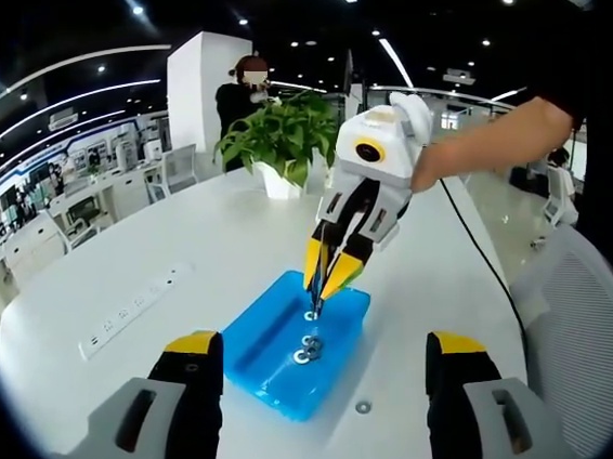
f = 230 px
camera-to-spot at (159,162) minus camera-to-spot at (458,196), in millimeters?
Estimated 1450 mm.

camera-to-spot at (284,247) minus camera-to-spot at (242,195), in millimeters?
Estimated -329 mm.

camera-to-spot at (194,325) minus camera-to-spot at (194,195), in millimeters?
Estimated -579 mm.

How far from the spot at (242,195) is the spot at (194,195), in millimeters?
Best guess: 243 mm.

